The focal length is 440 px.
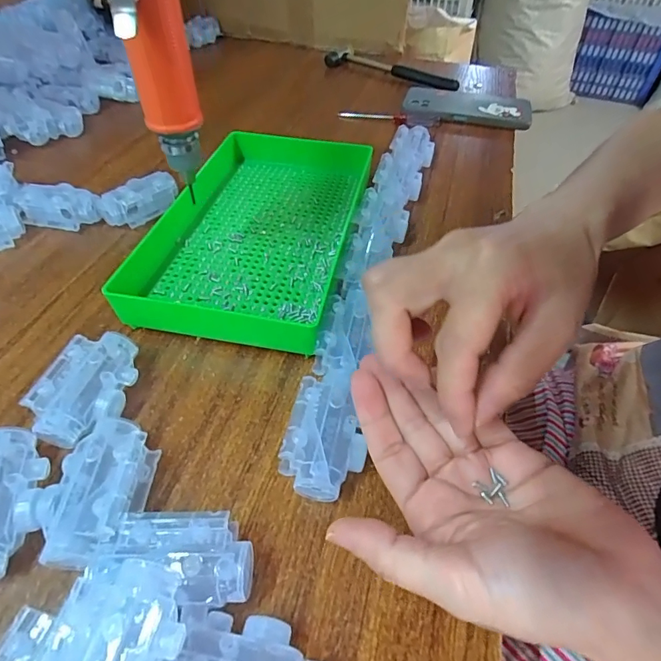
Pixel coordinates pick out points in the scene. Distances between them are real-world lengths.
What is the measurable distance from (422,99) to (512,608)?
56.7cm

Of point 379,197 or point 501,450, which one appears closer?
point 501,450

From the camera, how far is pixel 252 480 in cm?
25.6

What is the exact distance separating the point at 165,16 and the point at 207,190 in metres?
0.188

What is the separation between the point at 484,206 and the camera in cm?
42.5

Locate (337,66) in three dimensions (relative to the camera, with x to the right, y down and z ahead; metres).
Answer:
(0.010, -0.397, 0.650)

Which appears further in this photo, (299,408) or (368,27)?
(368,27)

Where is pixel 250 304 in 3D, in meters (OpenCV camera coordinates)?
(-0.058, -0.020, 0.327)

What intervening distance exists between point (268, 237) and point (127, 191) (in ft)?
0.441

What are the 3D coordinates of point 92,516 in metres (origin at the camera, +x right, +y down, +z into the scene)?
(-0.112, 0.087, 0.217)

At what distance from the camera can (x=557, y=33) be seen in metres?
1.635

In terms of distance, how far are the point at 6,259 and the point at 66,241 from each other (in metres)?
0.045

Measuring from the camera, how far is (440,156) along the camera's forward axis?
0.484 meters

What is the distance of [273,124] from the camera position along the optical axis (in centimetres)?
60.2

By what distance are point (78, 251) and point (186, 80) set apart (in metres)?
0.193

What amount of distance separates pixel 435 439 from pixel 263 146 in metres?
0.351

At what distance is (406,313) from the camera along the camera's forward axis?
18.9 centimetres

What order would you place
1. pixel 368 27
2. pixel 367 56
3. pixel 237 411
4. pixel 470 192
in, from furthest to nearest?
pixel 368 27 > pixel 367 56 > pixel 470 192 > pixel 237 411

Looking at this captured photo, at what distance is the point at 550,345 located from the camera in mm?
197

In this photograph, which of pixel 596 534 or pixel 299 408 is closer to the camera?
pixel 596 534

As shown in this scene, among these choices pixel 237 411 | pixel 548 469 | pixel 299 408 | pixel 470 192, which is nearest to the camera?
pixel 548 469

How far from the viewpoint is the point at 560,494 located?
197 millimetres

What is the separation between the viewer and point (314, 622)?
0.694 feet
